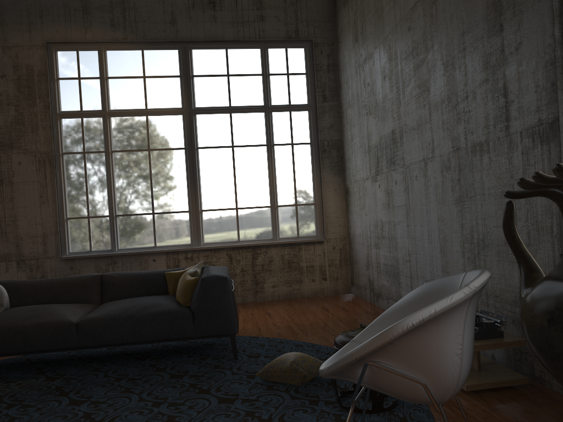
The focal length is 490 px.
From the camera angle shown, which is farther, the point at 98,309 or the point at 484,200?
the point at 98,309

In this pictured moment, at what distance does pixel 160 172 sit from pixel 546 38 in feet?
19.7

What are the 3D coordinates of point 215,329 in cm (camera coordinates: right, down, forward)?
(-63, 98, 462)

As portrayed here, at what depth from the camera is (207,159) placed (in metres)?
8.06

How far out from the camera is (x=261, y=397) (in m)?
3.63

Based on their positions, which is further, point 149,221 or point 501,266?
point 149,221

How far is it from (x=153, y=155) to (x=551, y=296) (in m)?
6.64

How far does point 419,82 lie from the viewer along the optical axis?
521 centimetres

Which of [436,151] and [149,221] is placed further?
[149,221]

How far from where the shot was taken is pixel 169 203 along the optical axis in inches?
314

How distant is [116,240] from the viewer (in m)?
7.84

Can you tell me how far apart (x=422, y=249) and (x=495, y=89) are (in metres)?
2.04

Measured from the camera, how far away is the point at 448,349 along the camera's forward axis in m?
1.98

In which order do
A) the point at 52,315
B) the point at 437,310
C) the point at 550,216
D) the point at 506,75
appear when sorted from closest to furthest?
the point at 437,310 → the point at 550,216 → the point at 506,75 → the point at 52,315

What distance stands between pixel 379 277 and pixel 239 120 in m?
3.48

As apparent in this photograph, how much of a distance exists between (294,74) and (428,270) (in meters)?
4.48

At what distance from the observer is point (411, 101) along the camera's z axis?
17.8 ft

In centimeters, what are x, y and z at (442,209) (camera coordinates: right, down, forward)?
(161, -18, 488)

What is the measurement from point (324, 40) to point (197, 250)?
163 inches

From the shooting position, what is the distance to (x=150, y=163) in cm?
792

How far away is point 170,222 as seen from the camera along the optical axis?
7.98m

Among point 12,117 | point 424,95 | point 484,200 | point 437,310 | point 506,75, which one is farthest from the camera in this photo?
point 12,117

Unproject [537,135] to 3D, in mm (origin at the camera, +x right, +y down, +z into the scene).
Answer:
(1792, -634, 3405)
